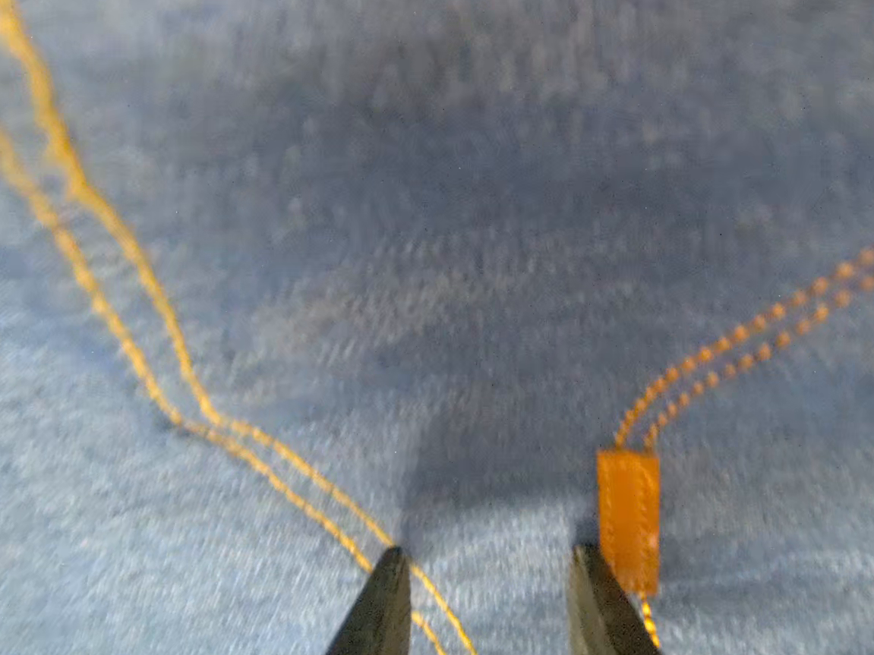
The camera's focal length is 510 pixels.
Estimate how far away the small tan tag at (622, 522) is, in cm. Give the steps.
Physical size ~ 1.0 cm
Edge pixels: (599, 522), (658, 522)
Size in the image = 658 - 599 = 59 px
Depth = focal length * physical size / size in the image = 510 * 1.0 / 59 = 8.6 cm
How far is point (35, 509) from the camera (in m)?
0.10
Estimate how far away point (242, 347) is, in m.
0.09
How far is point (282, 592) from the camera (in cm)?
10.6
